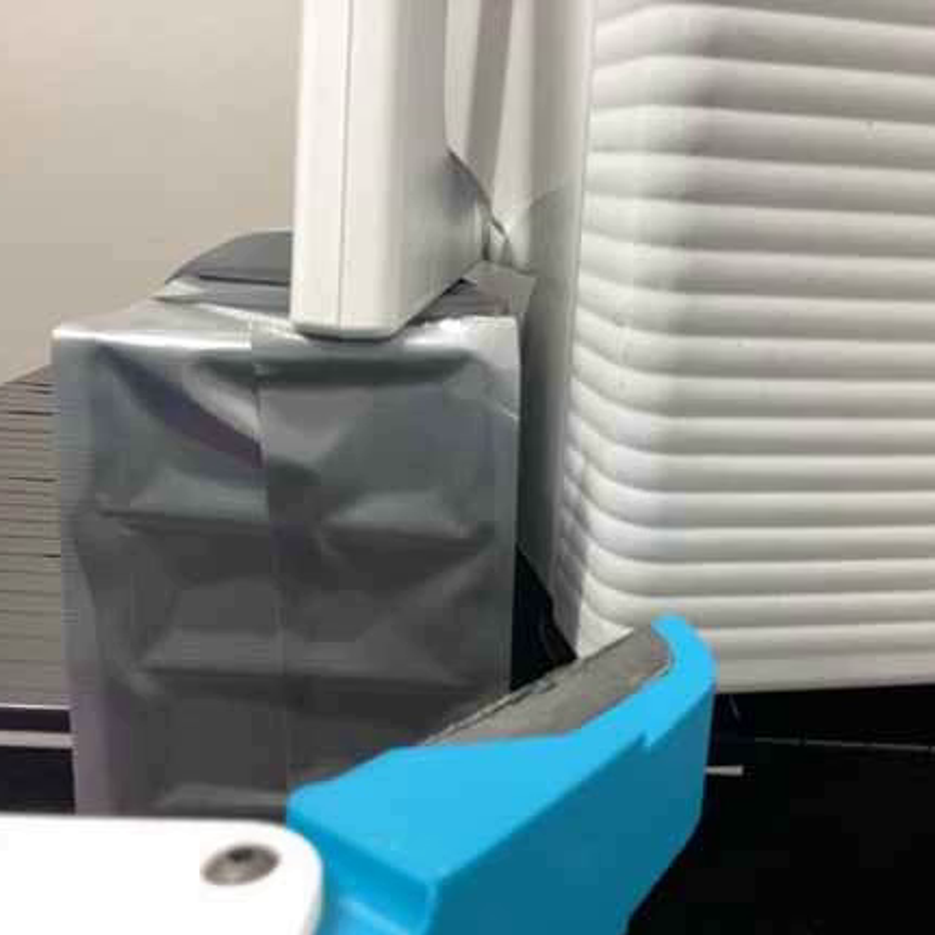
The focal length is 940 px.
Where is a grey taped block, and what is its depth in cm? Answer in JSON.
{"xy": [289, 565], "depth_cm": 20.9}
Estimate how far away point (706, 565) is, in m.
0.196
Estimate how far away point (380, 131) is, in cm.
17.5
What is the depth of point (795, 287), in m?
0.176
